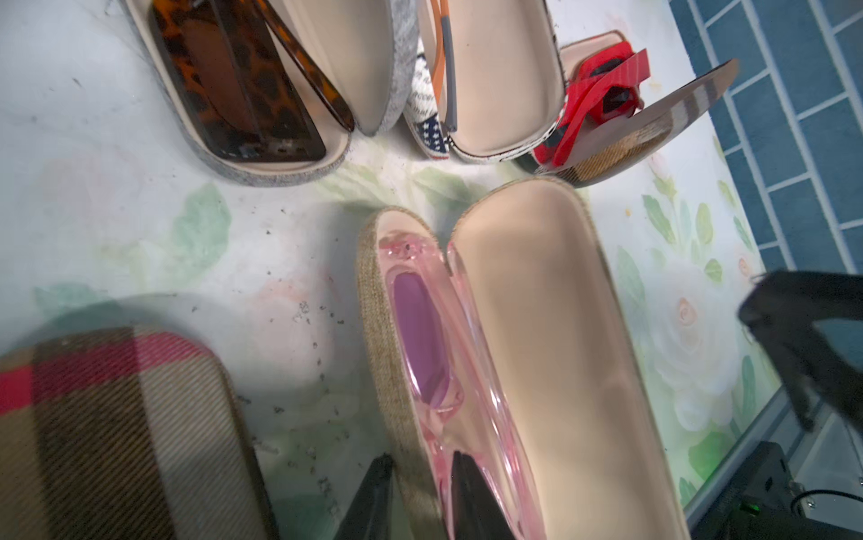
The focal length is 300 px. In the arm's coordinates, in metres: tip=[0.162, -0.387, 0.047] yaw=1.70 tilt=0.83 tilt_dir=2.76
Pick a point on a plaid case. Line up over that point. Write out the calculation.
Plaid case: pixel (127, 456)
Where the gripper would land: (382, 434)
Gap right in the picture ≈ -0.074 m
Gap up in the picture ≈ 0.009 m (as if seen from straight overhead; perspective puts the point's pixel below the landing spot)
Picture right, in the arm's axes = (cos(yaw), sin(yaw)) = (cos(1.70), sin(1.70)) = (-0.129, 0.992)
Picture up, in the arm's axes = (-sin(yaw), cos(yaw)) = (-0.992, -0.129)
Move = gap right · picture right + gap up · picture up = -0.074 · (-0.129, 0.992) + 0.009 · (-0.992, -0.129) = (0.001, -0.075) m
New position = tip + move = (0.162, -0.387) + (0.001, -0.075) = (0.163, -0.462) m
Distance to move = √(0.001² + (-0.075)²) = 0.075 m
Lined up before the move (within 0.02 m)? 0.075 ≥ 0.02, so no
